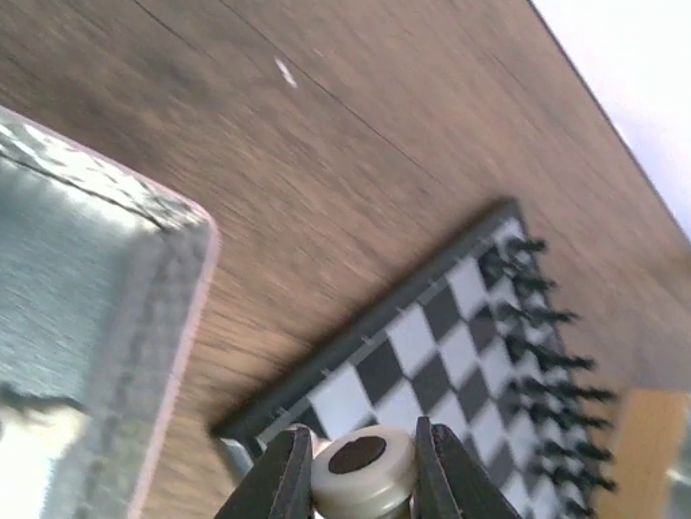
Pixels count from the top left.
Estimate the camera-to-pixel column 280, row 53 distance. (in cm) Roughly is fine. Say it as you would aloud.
Twenty-eight centimetres
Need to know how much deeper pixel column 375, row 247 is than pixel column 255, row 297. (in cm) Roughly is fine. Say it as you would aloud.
Six centimetres
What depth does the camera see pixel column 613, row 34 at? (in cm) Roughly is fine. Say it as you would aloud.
Fifty-one centimetres
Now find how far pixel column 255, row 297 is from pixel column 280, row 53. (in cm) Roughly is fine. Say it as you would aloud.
Thirteen centimetres
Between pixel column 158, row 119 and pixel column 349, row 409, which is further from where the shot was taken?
Pixel column 349, row 409
